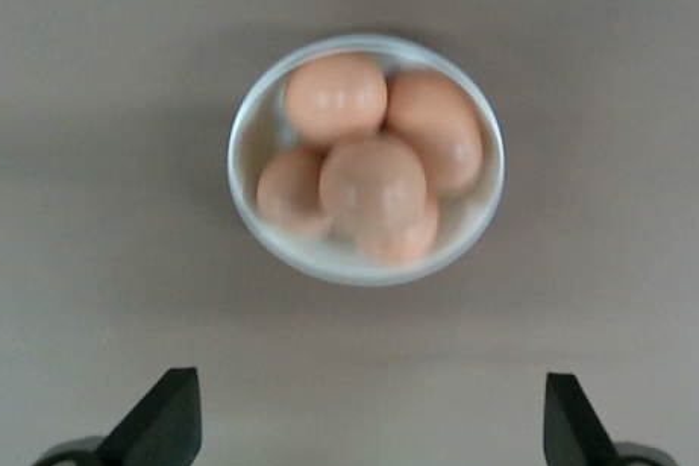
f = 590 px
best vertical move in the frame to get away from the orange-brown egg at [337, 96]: down
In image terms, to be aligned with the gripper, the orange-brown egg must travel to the right.
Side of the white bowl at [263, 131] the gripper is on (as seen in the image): right
